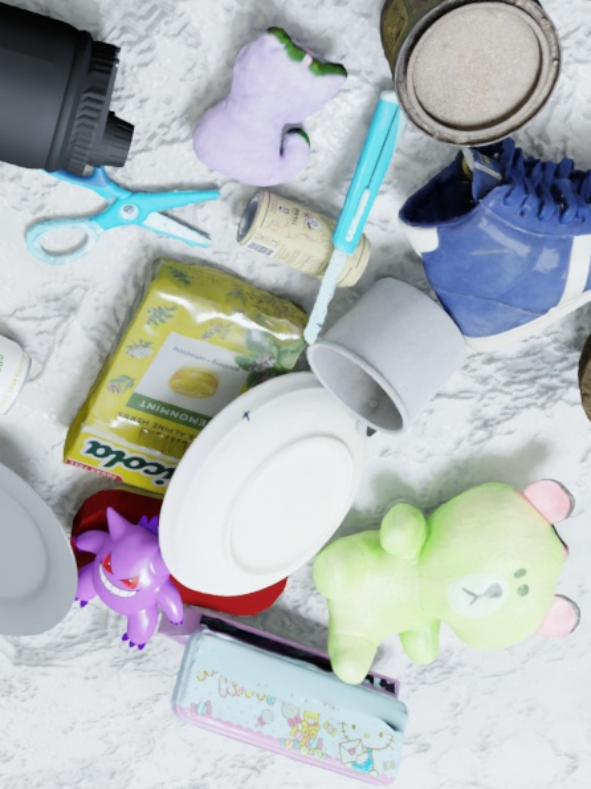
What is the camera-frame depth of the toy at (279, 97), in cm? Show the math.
Edges: (303, 48), (227, 178)
Real size parallel to the image plane ≈ 9.0 cm
Size in pixels = sqrt((303 - 227)^2 + (178 - 48)^2) = 151 px
Focal length ≈ 1220 px
Distance = focal length * real size / size in pixels = 1220 * 9.0 / 151 = 72.7 cm
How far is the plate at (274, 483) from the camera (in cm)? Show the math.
Edges: (341, 403), (178, 583)
Real size parallel to the image plane ≈ 17.1 cm
Size in pixels = sqrt((341 - 178)^2 + (583 - 403)^2) = 243 px
Distance = focal length * real size / size in pixels = 1220 * 17.1 / 243 = 85.9 cm
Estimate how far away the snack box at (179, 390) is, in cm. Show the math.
Edges: (238, 277), (130, 488)
Real size parallel to the image plane ≈ 16.7 cm
Size in pixels = sqrt((238 - 130)^2 + (488 - 277)^2) = 237 px
Distance = focal length * real size / size in pixels = 1220 * 16.7 / 237 = 86.0 cm
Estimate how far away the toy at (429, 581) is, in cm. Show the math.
Edges: (311, 568), (573, 507)
Real size parallel to the image plane ≈ 20.7 cm
Size in pixels = sqrt((573 - 311)^2 + (568 - 507)^2) = 269 px
Distance = focal length * real size / size in pixels = 1220 * 20.7 / 269 = 93.9 cm
